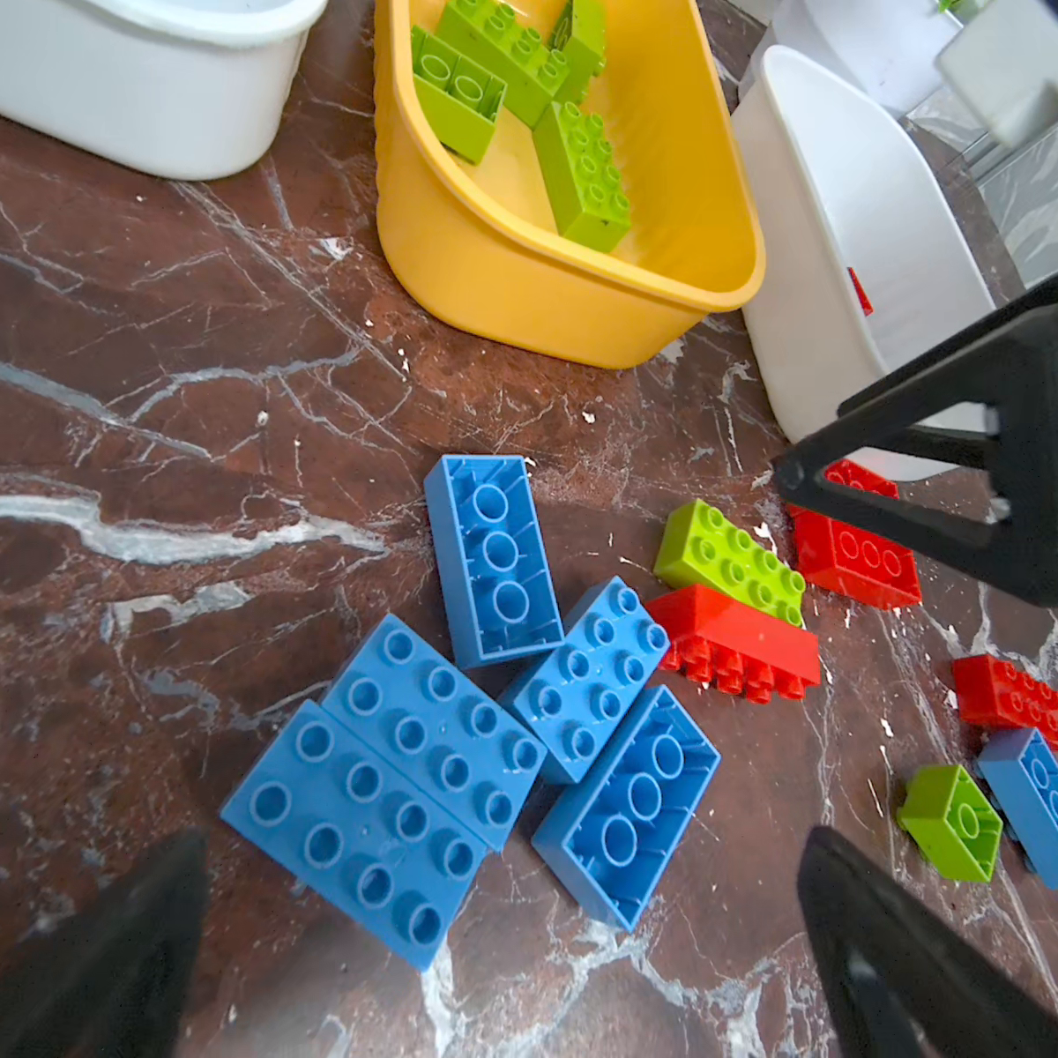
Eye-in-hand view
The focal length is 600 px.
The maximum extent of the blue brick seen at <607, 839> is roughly 6.8 cm.
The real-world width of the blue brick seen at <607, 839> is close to 3.7 cm.
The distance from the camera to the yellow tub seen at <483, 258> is 20.3 cm.
